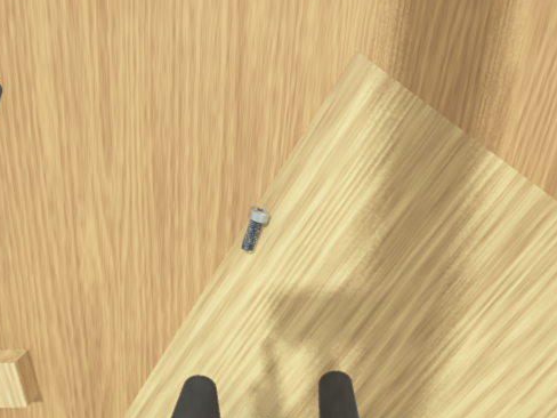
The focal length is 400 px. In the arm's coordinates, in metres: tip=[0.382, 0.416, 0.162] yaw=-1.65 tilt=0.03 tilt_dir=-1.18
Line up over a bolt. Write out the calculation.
Bolt: at (253, 227)
Spot straight below the gripper: (277, 238)
Error right in the picture: about -0.014 m
Error up in the picture: about 0.010 m
Picture right, in the arm's axes = (cos(yaw), sin(yaw)) = (cos(-1.65), sin(-1.65)) = (-0.079, -0.997)
Picture up, in the arm's axes = (-sin(yaw), cos(yaw)) = (0.997, -0.079)
Move = error right * picture right + error up * picture up = -0.014 * (-0.079, -0.997) + 0.010 * (0.997, -0.079) = (0.011, 0.013) m
Goal = tip + move = (0.382, 0.416) + (0.011, 0.013) = (0.393, 0.429) m
Length of the move = sqrt(0.011^2 + 0.013^2) = 0.017 m
Lined up before moving (within 0.02 m)? 0.017 < 0.02, so yes
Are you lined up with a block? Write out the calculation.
Block: at (6, 378)
Spot straight below the gripper: (277, 238)
Error right in the picture: about -0.181 m
Error up in the picture: about -0.084 m
Picture right, in the arm's axes = (cos(yaw), sin(yaw)) = (cos(-1.65), sin(-1.65)) = (-0.079, -0.997)
Picture up, in the arm's axes = (-sin(yaw), cos(yaw)) = (0.997, -0.079)
Move = error right * picture right + error up * picture up = -0.181 * (-0.079, -0.997) + (-0.084) * (0.997, -0.079) = (-0.069, 0.187) m
Goal = tip + move = (0.382, 0.416) + (-0.069, 0.187) = (0.313, 0.603) m
Length of the move = sqrt((-0.069)^2 + 0.187^2) = 0.199 m
Lined up (within 0.02 m)? 0.199 >= 0.02, so no
